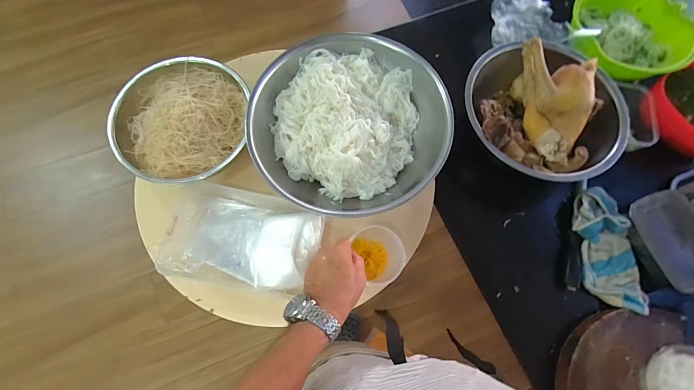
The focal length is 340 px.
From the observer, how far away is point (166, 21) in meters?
1.474

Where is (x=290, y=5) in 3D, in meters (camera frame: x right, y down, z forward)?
(-0.270, -0.910, 1.629)

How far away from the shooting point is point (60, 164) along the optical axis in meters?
1.487

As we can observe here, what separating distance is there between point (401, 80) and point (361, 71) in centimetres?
8.0

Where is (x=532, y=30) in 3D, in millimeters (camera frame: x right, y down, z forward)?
(414, -368, 760)

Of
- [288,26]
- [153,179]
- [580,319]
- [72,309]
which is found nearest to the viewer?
[153,179]

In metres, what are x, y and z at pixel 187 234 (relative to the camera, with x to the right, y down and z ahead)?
(-0.278, 0.069, 0.593)

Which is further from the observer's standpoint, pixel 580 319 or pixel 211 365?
pixel 211 365

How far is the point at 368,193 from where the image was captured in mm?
606

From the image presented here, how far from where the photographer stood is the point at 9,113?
55.77 inches

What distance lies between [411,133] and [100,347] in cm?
138.1

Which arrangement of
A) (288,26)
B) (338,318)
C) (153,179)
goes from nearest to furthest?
(338,318) → (153,179) → (288,26)

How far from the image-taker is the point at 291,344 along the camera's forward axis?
0.388 m

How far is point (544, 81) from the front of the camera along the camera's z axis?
61.5 cm

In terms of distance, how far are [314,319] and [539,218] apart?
0.531 m

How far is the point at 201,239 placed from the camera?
60.2 centimetres

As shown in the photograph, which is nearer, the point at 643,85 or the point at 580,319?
the point at 580,319

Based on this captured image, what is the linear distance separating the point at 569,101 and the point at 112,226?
4.767 ft

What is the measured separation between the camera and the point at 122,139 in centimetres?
60.3

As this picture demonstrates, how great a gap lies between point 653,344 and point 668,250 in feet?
0.584

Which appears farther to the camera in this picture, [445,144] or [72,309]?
[72,309]

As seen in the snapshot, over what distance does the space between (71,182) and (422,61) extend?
1.615 metres

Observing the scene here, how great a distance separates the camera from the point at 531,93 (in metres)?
0.642
